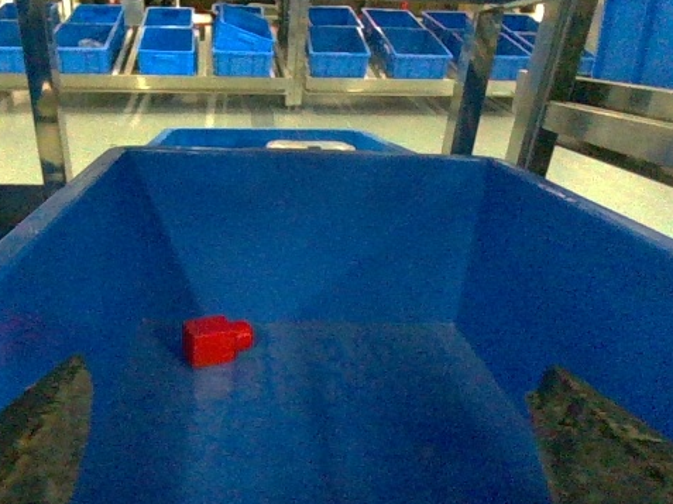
Question: What is the length of the red block at its widest or tallest, whichever is longer? (in millimetres)
Answer: ~61 millimeters

Question: Compute the depth of the red block in camera coordinates. (in millimetres)
Answer: ~477 millimeters

Question: What would you say the width of the red block is? (in millimetres)
Answer: ~41 millimeters

